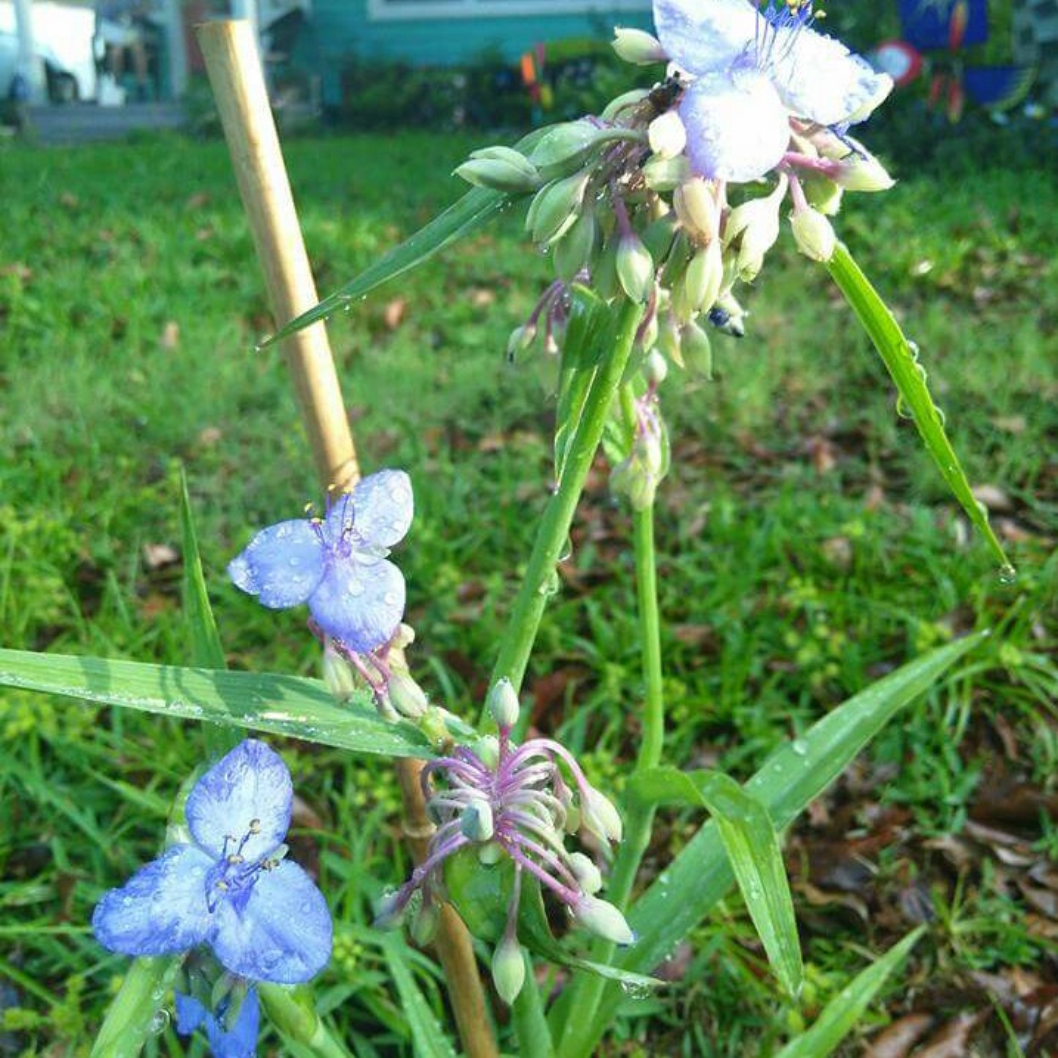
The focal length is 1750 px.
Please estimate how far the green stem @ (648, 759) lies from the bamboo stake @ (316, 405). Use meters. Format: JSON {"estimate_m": 0.132}
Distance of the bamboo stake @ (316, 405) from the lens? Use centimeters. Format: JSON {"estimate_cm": 39.4}
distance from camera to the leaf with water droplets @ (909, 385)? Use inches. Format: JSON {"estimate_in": 13.4}
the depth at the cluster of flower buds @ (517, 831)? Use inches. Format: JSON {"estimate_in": 13.3}
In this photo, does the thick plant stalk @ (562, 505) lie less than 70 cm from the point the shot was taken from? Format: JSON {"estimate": true}
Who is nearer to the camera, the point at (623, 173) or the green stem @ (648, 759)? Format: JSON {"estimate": "point at (623, 173)"}
